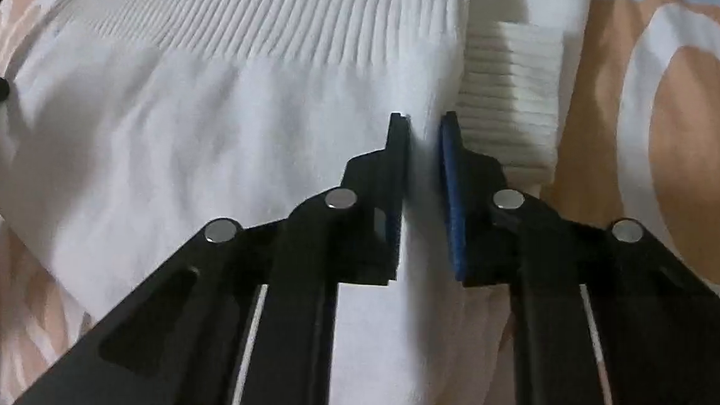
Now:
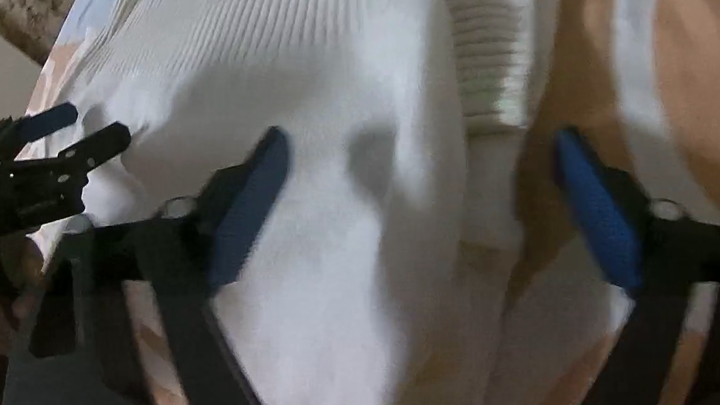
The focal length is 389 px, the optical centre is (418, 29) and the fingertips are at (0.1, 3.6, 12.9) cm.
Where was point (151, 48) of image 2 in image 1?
[134, 15]
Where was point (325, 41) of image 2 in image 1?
[339, 60]
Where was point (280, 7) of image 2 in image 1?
[293, 10]
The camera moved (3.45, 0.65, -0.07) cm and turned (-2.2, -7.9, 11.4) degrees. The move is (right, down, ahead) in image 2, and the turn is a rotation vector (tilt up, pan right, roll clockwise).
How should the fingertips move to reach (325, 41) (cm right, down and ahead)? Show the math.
Same point in image 1: (339, 60)
Lens distortion: small
Corrected for the turn = (339, 60) rotated by (2.2, 7.9, -11.4) degrees = (399, 54)
Disparity in x = 399 - 325 = 74 px
Pixels from centre = 399 - 418 = -19 px
Depth = (focal length · move right - pixels from centre · move ahead) / disparity = (389 · 3.45 - (-19) · (-0.07)) / 74 = (1342.05 - 1.33) / 74 = 1340.72 / 74 = 18.1 cm
Right of the camera = (x - centre x) · depth / focal length = (325 - 418) · 18.1 / 389 = -4.3 cm
Down from the camera = (y - centre y) · depth / focal length = (41 - 29) · 18.1 / 389 = 0.6 cm
From the fingertips = (right, down, depth) - fingertips = (-4.3, 0.6, 18.1) - (0.1, 3.6, 12.9) = (-4.4, -3.0, 5.2) cm
Would the fingertips close on that exact spot? no
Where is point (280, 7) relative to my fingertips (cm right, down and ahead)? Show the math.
Same point in image 1: (293, 10)
Lens distortion: small
Corrected for the turn = (293, 10) rotated by (2.2, 7.9, -11.4) degrees = (347, 15)
Disparity in x = 347 - 280 = 67 px
Pixels from centre = 347 - 418 = -71 px
Depth = (focal length · move right - pixels from centre · move ahead) / disparity = (389 · 3.45 - (-71) · (-0.07)) / 67 = (1342.05 - 4.97) / 67 = 1337.08 / 67 = 20.0 cm
Right of the camera ≈ -7.4 cm
Down from the camera ≈ -1.2 cm
From the fingertips = (right, down, depth) - fingertips = (-7.4, -1.2, 20.0) - (0.1, 3.6, 12.9) = (-7.5, -4.8, 7.1) cm
Would the fingertips close on that exact spot? no
